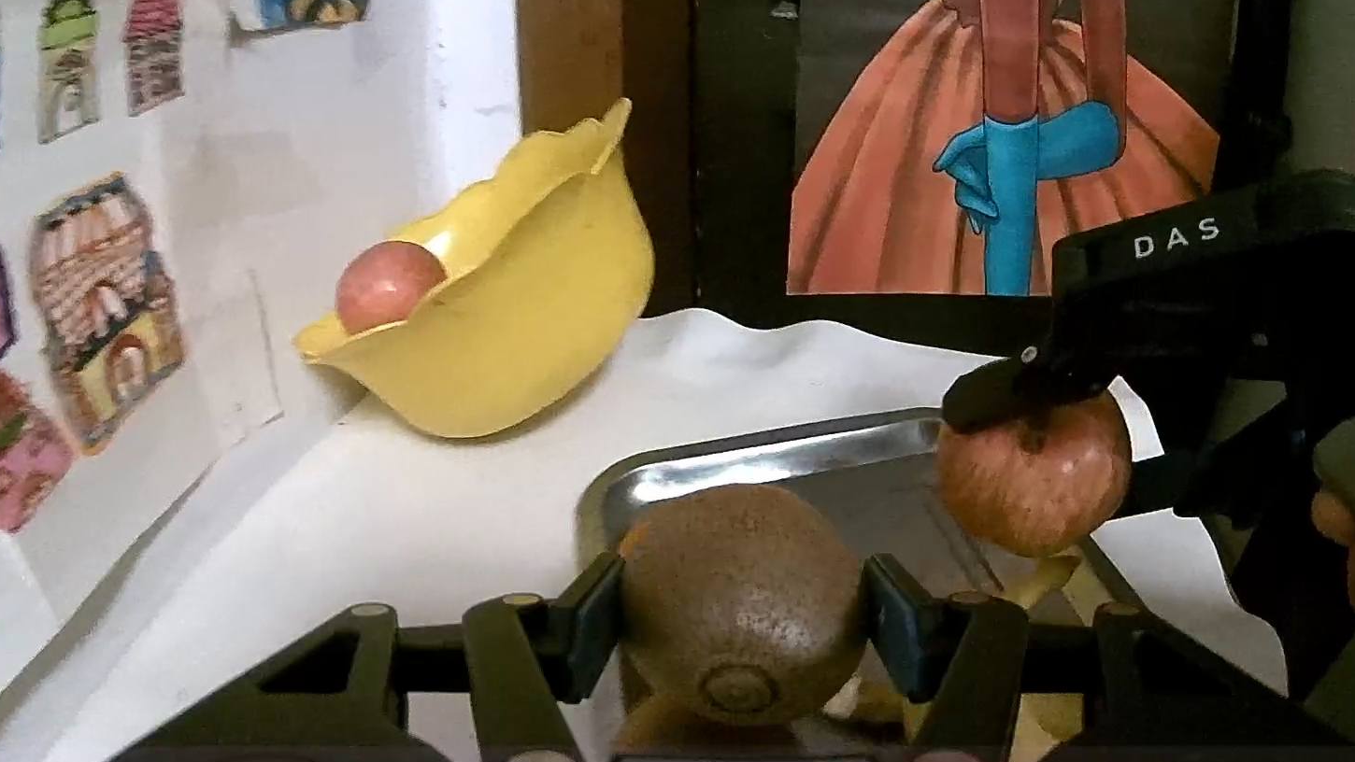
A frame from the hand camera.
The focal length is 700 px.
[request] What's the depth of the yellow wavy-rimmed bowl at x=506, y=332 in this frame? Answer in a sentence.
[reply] The camera is 29.1 cm from the yellow wavy-rimmed bowl at x=506, y=332.
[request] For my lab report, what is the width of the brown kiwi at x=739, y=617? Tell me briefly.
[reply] Close to 4.6 cm.
